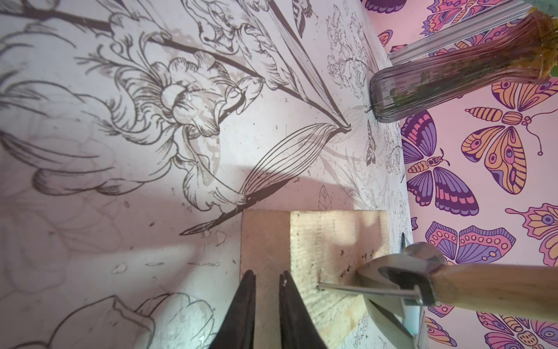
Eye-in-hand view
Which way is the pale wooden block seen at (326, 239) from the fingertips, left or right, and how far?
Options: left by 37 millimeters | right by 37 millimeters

right by 37 millimeters

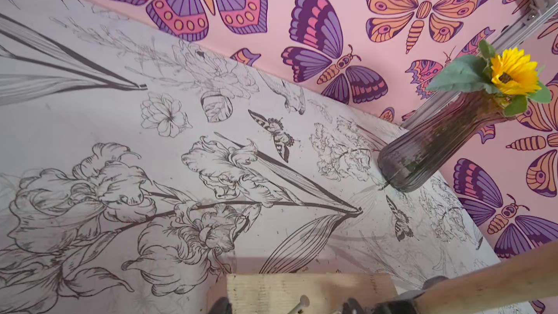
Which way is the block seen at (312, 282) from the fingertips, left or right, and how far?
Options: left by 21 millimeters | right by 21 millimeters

right by 21 millimeters

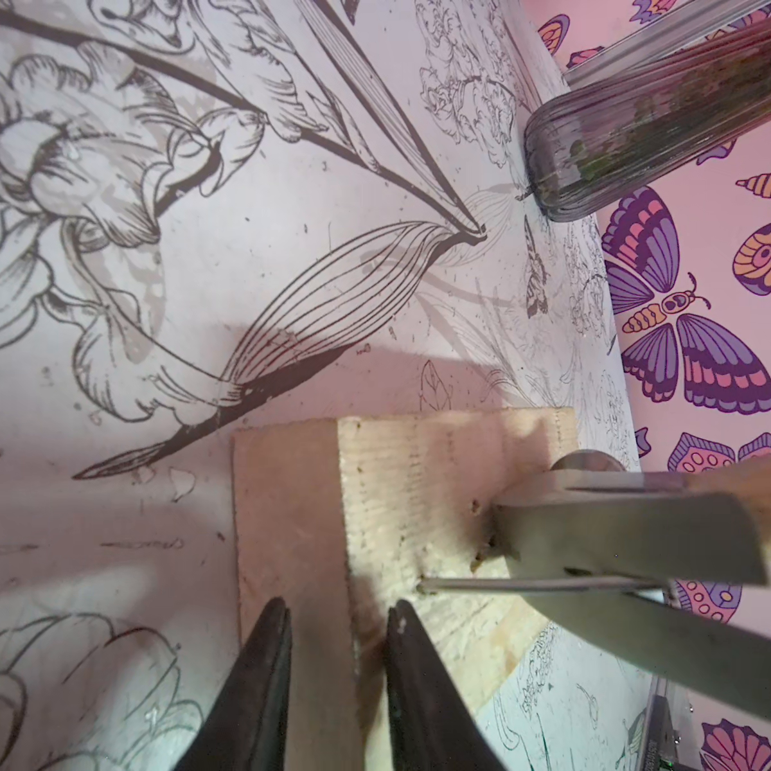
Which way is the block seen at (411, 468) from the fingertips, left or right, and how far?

right by 18 millimeters

